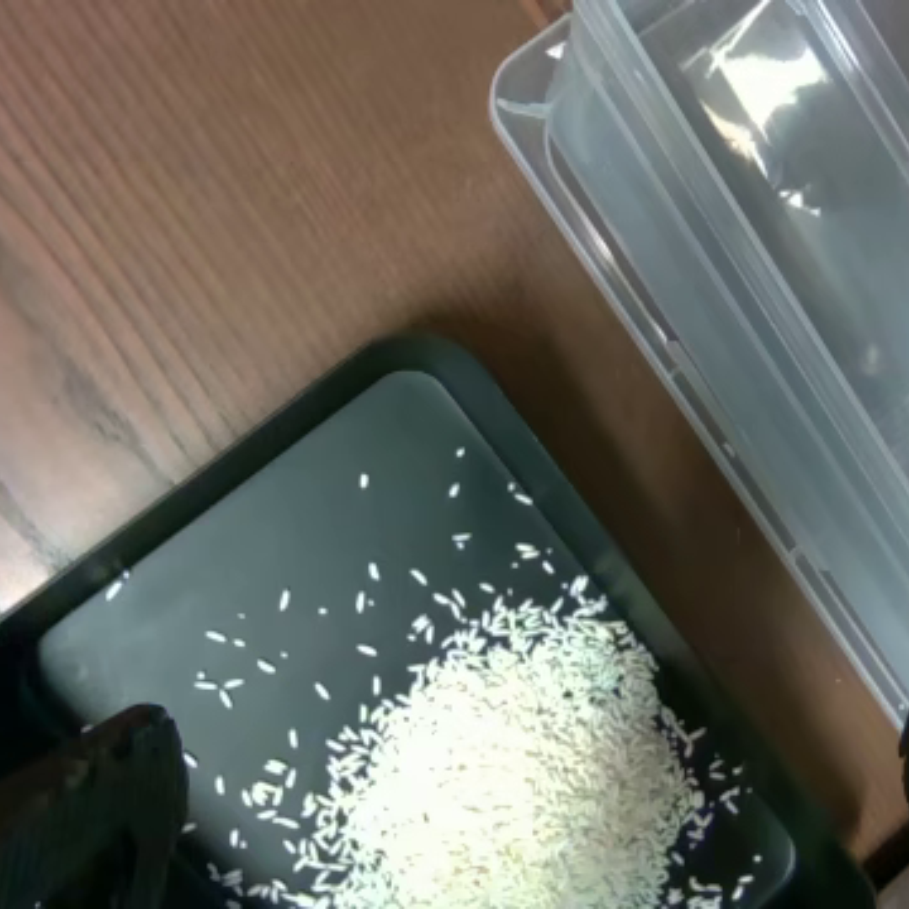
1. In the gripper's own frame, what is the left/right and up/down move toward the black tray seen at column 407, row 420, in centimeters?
Left 4.5 centimeters; down 4.2 centimeters.
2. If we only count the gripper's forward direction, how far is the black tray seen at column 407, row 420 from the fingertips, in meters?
Approximately 0.190 meters.
